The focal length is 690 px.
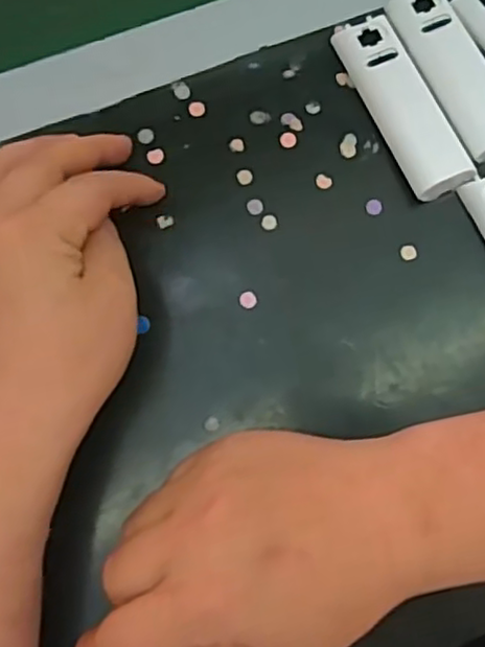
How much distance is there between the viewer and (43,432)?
27.9 centimetres

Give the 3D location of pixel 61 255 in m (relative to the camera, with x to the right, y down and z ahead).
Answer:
(-0.070, -0.028, 0.282)

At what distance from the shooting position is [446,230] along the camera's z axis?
0.33 m

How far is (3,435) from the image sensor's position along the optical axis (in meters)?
0.27

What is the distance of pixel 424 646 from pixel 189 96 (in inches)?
11.24

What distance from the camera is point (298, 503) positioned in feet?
0.85

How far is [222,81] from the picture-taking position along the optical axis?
1.172ft

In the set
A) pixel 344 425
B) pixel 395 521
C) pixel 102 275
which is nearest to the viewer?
pixel 395 521

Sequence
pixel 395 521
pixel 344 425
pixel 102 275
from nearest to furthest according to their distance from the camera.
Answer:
1. pixel 395 521
2. pixel 102 275
3. pixel 344 425

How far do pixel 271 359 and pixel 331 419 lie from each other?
40 mm

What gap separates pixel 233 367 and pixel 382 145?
0.13 m

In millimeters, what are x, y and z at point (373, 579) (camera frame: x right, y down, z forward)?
(49, 93, 263)

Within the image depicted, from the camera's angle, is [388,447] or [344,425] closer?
[388,447]

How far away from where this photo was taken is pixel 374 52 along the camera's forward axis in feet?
1.10

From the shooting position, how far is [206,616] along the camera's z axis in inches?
9.62

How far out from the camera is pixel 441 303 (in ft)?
1.07

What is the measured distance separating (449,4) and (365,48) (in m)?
0.06

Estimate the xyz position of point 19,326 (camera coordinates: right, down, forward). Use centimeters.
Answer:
(-8.0, -0.1, 27.2)

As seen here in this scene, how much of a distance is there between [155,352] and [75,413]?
0.196 ft

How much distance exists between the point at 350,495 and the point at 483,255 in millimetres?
141

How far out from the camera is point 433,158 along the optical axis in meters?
0.33

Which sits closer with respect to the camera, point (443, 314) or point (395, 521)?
point (395, 521)

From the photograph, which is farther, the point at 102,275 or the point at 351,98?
the point at 351,98
